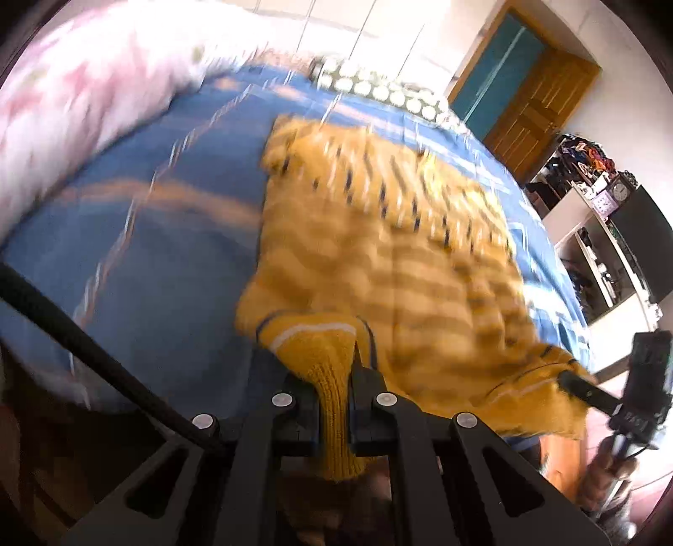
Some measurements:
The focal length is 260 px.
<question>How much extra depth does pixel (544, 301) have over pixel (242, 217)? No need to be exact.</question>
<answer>102 mm.</answer>
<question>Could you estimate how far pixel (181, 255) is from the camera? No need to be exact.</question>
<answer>180 mm.</answer>
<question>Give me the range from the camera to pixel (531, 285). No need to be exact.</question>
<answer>335 mm.</answer>
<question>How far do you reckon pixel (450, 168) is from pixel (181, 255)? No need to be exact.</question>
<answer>484 mm.</answer>
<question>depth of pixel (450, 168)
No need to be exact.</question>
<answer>442 mm.</answer>
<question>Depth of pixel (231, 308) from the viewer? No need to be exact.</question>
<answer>173 mm.</answer>
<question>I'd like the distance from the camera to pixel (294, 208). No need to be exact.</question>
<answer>240 mm.</answer>
